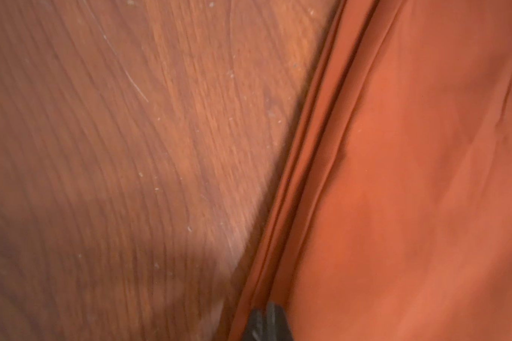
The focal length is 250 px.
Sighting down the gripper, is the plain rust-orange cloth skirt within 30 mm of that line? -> no
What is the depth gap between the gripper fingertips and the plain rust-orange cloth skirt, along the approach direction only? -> 32 mm
